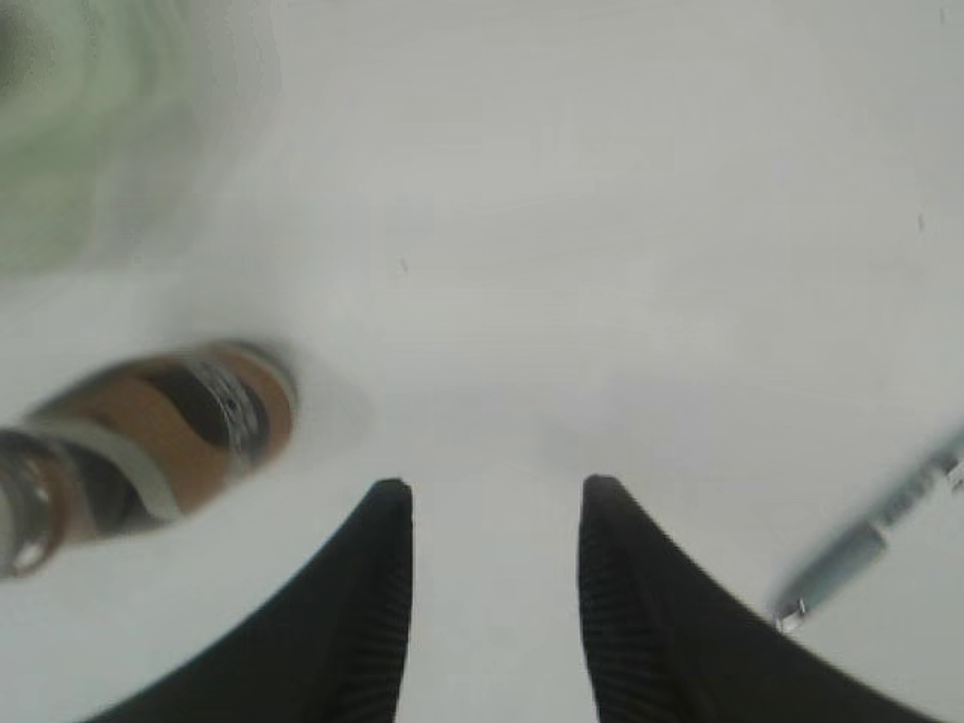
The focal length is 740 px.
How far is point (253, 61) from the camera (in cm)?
30.1
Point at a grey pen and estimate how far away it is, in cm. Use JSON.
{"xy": [859, 549], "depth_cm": 28.8}
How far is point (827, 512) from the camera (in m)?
0.29
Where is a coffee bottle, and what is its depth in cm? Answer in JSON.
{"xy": [145, 440], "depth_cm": 21.1}
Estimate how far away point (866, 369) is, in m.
0.28
